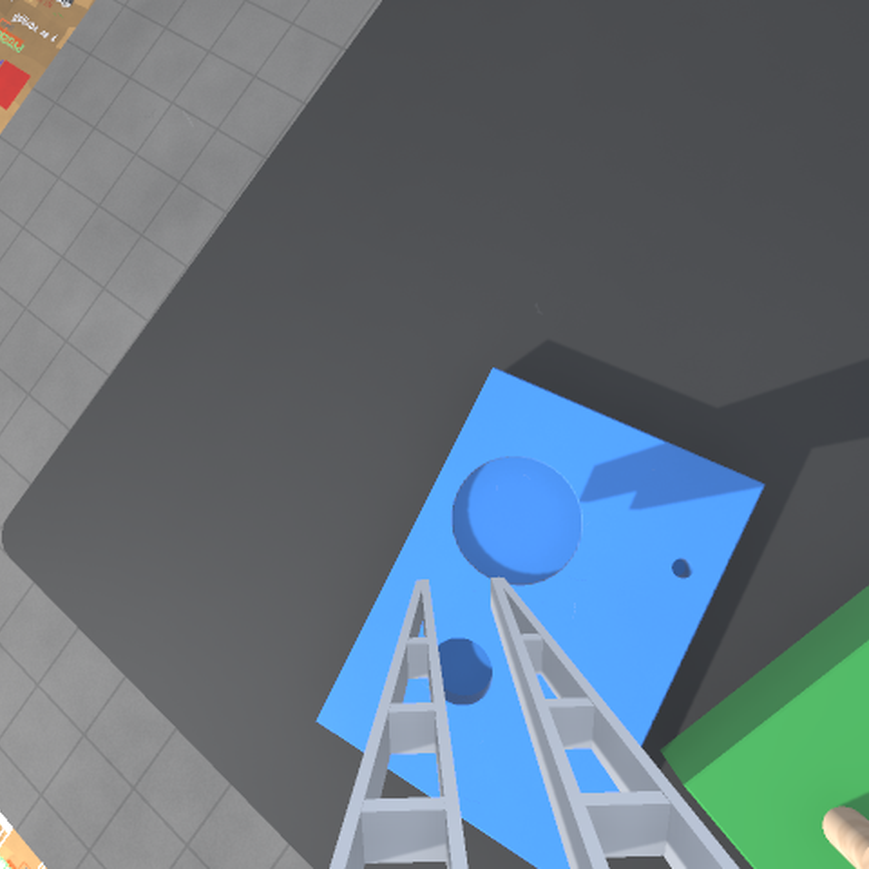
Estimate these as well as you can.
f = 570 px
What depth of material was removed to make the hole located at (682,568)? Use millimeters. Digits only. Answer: 7
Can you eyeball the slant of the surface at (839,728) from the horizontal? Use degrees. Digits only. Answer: 0
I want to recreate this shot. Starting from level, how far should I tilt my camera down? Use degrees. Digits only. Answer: 79
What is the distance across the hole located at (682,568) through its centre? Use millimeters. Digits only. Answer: 5
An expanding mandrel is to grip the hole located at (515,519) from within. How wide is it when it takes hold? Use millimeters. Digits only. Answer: 37
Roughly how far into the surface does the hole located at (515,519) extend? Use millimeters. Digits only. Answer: 4
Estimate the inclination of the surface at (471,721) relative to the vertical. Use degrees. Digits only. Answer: 90
